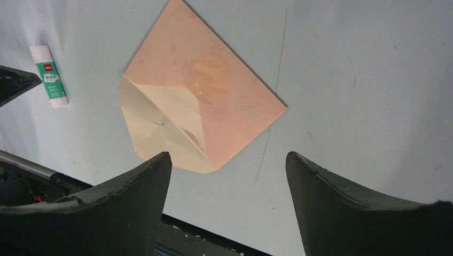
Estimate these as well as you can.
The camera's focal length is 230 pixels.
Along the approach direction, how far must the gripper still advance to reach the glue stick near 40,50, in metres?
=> about 0.189 metres
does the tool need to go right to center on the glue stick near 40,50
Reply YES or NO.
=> NO
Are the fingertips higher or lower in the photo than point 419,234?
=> higher
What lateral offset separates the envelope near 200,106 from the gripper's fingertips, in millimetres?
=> left by 30 millimetres
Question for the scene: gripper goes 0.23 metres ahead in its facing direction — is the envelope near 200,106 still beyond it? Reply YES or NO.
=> NO
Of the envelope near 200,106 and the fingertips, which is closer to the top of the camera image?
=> the envelope near 200,106
